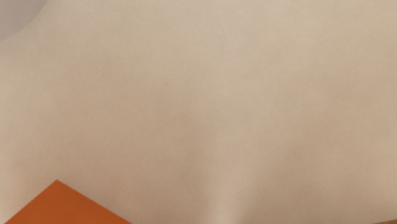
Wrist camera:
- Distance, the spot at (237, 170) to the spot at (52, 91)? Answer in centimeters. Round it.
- 5 centimetres.
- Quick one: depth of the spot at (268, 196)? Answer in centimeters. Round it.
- 13 centimetres.
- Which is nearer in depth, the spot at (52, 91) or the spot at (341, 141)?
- The spot at (341, 141).
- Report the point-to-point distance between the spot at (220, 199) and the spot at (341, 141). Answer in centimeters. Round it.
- 4 centimetres.
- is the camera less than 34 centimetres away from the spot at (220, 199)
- Yep.
